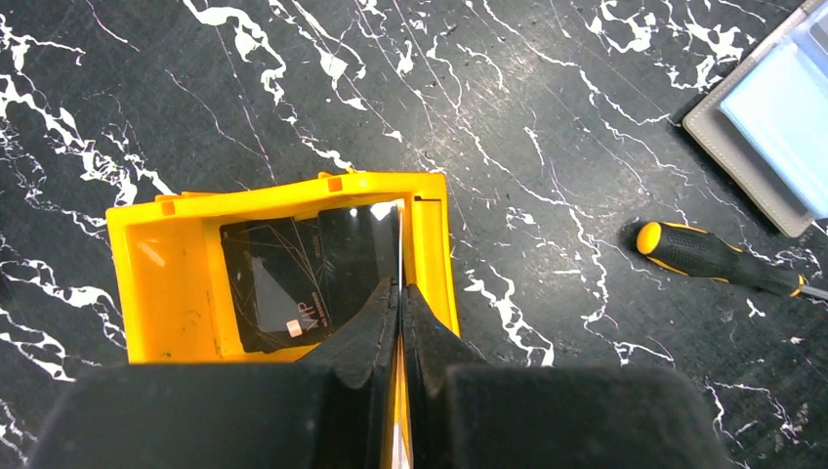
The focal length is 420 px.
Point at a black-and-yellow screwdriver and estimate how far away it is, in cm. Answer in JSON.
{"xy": [680, 246], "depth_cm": 25.1}
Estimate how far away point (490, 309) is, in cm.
28.9
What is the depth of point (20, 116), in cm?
29.4
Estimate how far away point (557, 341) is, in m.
0.289
